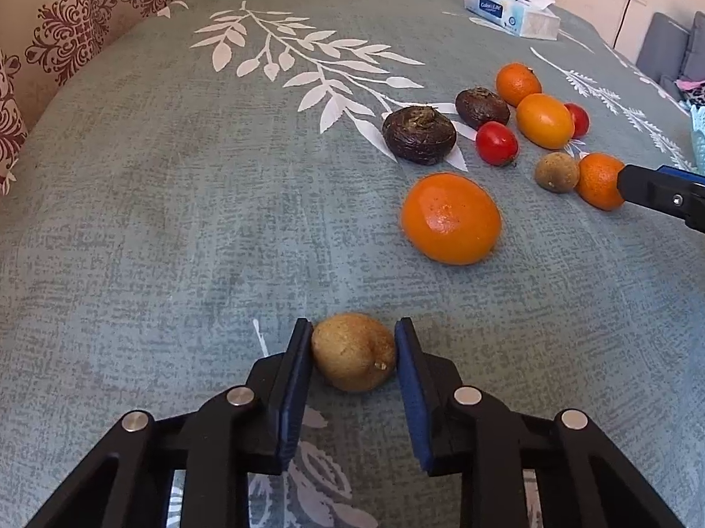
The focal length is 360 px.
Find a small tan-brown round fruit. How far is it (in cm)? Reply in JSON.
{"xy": [355, 352], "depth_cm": 10.5}
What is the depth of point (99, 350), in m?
0.107
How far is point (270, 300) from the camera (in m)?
0.133
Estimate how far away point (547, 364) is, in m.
0.125
